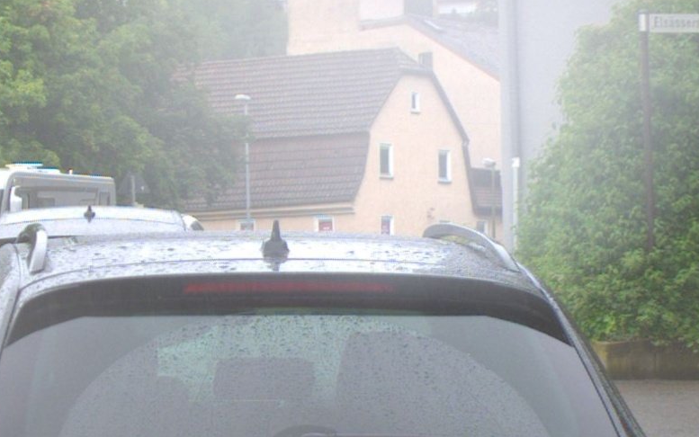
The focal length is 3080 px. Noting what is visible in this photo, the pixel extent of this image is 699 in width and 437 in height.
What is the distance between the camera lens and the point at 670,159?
81.6 ft

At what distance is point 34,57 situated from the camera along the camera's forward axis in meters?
61.3

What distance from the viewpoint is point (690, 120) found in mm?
24892

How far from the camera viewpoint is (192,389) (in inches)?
208

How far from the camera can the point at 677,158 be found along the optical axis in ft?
81.4

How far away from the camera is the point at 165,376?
5243mm

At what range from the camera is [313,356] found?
533cm
